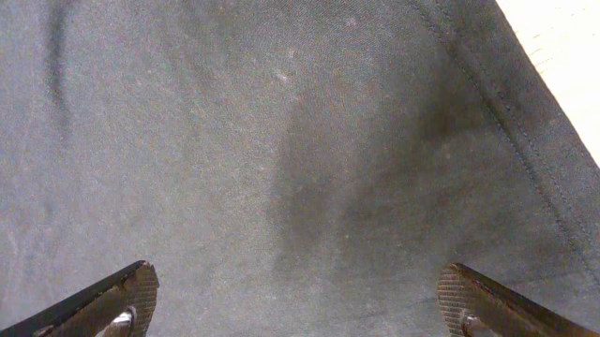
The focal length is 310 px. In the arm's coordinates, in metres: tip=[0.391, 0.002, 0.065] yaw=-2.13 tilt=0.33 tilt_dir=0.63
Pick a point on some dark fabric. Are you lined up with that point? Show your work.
Dark fabric: pixel (303, 149)
Where the gripper would land: (339, 193)
Gap right in the image ≈ -0.020 m
Gap up in the image ≈ 0.021 m
Image right, in the arm's axes = (cos(yaw), sin(yaw)) = (cos(-2.13), sin(-2.13)) = (-0.531, -0.848)
Image up, in the arm's axes = (-sin(yaw), cos(yaw)) = (0.848, -0.531)
Move = gap right × image right + gap up × image up = -0.020 × (-0.531, -0.848) + 0.021 × (0.848, -0.531) = (0.028, 0.006) m
Target = tip + move = (0.391, 0.002) + (0.028, 0.006) = (0.419, 0.008) m
Distance to move = √(0.028² + 0.006²) = 0.029 m
Lined up (within 0.02 m)? 0.029 ≥ 0.02, so no
